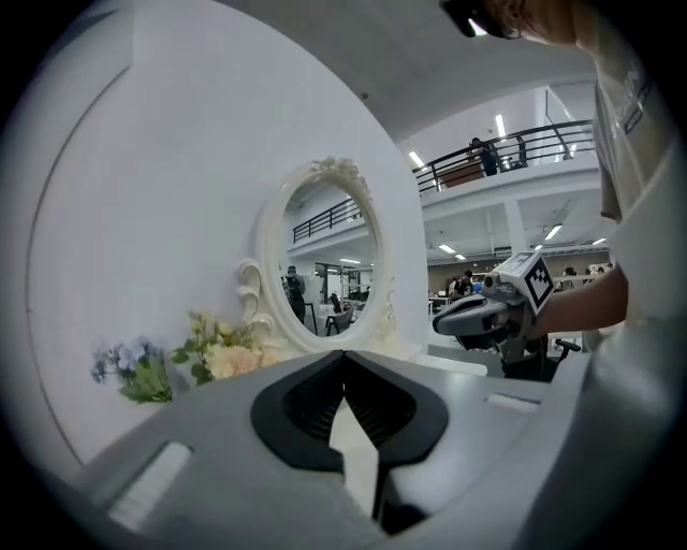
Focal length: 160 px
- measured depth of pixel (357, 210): 73.5 cm.
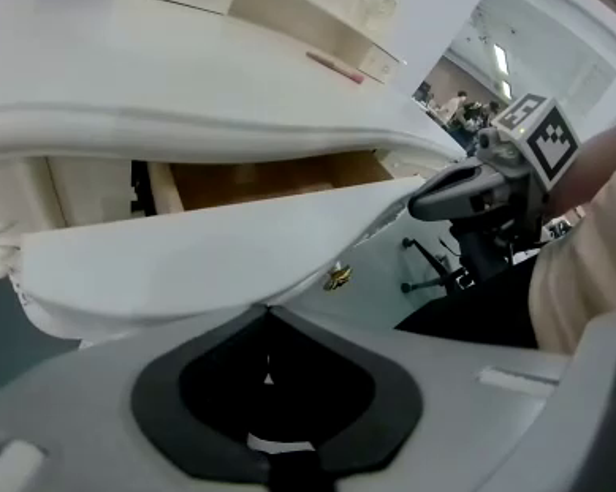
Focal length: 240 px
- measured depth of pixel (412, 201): 25.9 cm.
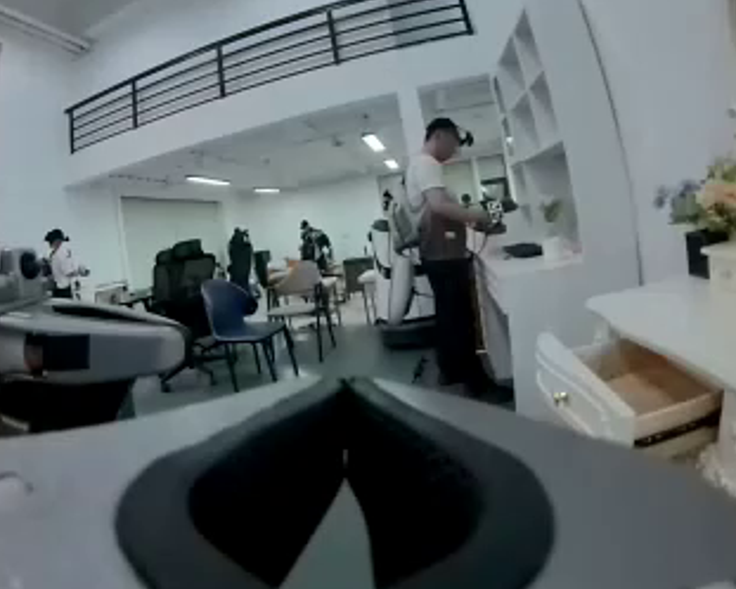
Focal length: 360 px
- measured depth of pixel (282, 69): 355.2 cm.
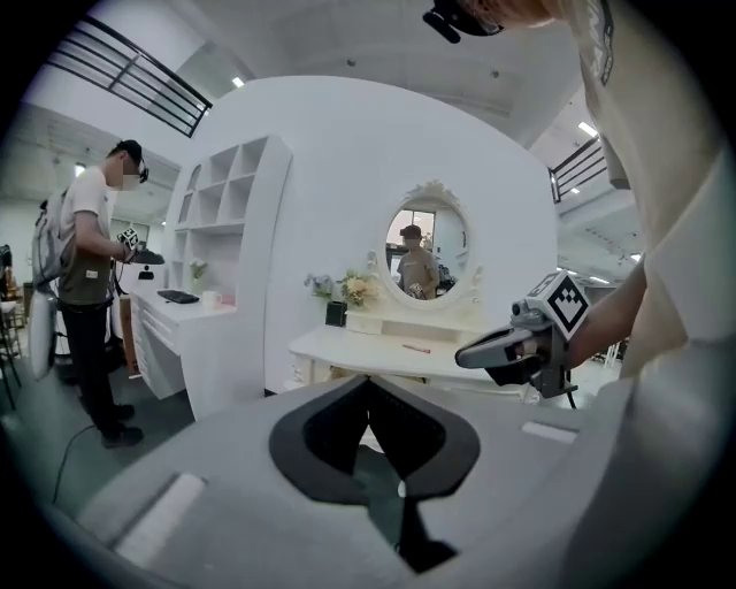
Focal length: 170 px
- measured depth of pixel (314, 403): 7.0 cm.
